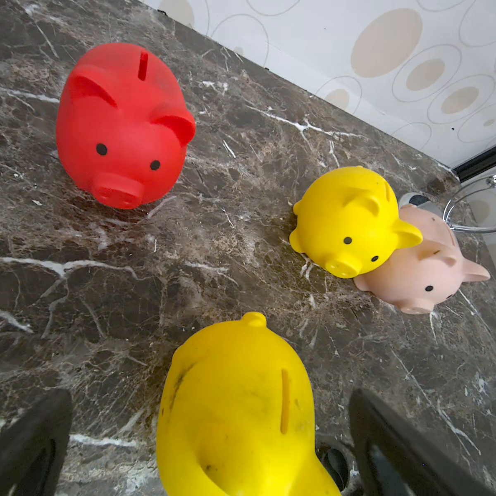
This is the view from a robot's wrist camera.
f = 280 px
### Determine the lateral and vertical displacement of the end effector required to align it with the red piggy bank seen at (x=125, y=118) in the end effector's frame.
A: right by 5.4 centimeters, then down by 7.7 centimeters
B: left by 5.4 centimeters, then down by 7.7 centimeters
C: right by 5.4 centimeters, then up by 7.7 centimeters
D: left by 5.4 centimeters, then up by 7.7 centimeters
D: left by 5.4 centimeters, then up by 7.7 centimeters

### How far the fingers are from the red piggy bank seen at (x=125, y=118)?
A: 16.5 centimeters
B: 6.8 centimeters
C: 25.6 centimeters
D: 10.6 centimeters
A: 16.5 centimeters

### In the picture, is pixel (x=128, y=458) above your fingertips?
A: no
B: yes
A: no

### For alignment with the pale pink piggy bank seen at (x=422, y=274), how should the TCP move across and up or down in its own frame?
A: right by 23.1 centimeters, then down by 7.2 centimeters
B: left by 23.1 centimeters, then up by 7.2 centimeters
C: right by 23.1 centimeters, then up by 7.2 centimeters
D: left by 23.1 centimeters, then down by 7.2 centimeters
A: right by 23.1 centimeters, then down by 7.2 centimeters

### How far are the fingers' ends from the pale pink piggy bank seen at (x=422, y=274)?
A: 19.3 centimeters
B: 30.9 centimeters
B: 30.9 centimeters

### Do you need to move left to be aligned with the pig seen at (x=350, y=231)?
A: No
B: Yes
A: No

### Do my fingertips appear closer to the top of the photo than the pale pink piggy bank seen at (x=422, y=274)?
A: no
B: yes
A: no

